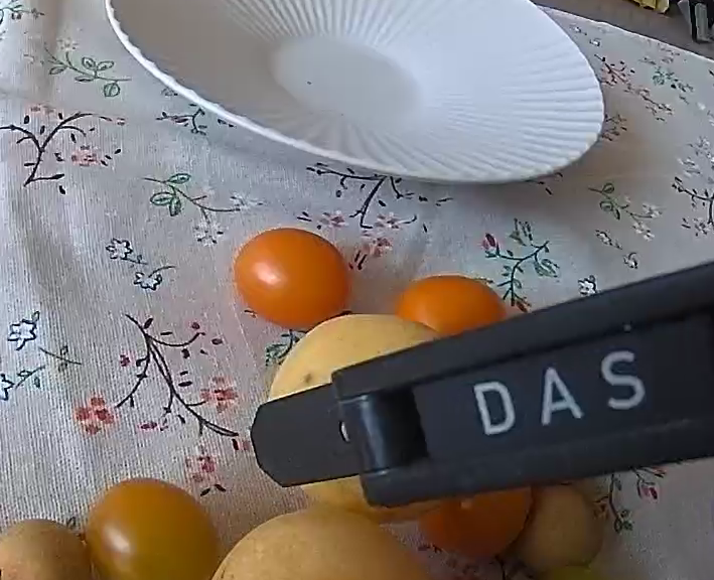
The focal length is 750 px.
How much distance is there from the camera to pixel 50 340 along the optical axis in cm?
20.0

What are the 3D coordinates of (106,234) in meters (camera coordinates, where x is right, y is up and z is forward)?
(-0.080, 0.020, 0.234)

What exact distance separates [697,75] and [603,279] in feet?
0.996

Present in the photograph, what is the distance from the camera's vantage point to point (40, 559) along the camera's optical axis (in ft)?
0.473

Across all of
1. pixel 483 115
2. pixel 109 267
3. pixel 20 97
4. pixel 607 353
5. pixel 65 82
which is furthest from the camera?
pixel 483 115

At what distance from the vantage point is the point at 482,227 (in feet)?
0.923

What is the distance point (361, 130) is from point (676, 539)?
0.629 ft

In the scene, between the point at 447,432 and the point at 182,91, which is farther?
the point at 182,91

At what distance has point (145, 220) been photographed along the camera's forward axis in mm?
243

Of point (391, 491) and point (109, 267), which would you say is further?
point (109, 267)

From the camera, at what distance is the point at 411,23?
1.171 feet

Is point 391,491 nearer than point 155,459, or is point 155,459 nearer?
point 391,491

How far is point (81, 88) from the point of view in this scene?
0.926ft

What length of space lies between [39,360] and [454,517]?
121 mm

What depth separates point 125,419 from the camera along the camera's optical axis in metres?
0.194

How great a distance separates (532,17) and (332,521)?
30.0 centimetres

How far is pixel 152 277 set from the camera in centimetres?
23.1

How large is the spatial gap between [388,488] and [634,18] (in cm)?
156.4

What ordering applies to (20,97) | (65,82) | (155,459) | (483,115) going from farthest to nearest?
(483,115) > (65,82) > (20,97) > (155,459)

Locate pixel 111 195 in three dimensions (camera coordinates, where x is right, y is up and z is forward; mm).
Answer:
(-81, 34, 242)

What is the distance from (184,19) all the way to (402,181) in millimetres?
112

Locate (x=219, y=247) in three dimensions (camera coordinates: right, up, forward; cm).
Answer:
(-4.5, 1.5, 24.8)

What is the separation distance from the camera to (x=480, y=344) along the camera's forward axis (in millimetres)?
78
